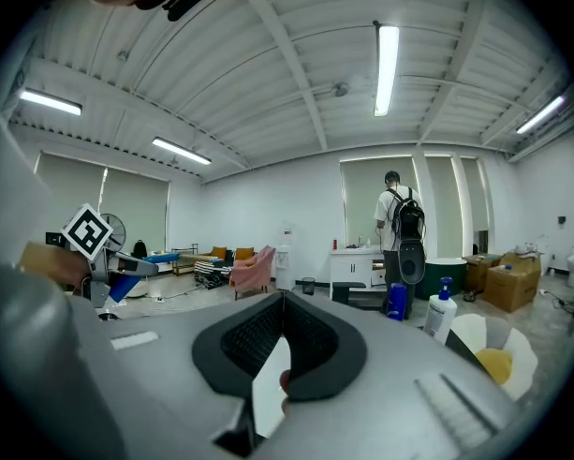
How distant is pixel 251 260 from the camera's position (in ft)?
8.046

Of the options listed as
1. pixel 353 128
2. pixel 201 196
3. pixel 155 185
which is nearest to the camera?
pixel 353 128

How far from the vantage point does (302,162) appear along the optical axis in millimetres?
2847

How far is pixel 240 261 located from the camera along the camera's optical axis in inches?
92.96

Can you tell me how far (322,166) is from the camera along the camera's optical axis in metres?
2.698

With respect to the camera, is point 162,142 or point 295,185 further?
point 295,185

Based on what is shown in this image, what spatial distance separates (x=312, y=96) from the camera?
4.281 feet

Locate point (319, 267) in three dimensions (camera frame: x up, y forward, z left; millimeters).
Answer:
(-721, 2639, -628)

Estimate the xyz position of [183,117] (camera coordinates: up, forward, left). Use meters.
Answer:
(1.682, 1.468, 1.567)

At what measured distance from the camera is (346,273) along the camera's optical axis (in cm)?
202.5

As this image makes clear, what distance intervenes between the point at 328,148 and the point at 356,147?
646 mm

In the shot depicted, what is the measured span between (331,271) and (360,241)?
77.1cm

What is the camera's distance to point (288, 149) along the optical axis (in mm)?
2714

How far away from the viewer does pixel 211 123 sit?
1.738 metres

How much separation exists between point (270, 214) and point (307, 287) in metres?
1.687

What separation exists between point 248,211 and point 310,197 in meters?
1.492

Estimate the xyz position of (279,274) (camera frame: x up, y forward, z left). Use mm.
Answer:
(-817, 2561, 138)

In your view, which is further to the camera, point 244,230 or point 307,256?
point 244,230

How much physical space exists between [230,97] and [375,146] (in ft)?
8.866

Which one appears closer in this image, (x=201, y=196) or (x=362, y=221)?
(x=362, y=221)

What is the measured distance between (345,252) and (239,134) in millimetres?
2663

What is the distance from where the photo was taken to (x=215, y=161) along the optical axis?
117.70 inches

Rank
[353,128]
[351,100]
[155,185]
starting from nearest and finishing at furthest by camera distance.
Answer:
[351,100] → [353,128] → [155,185]
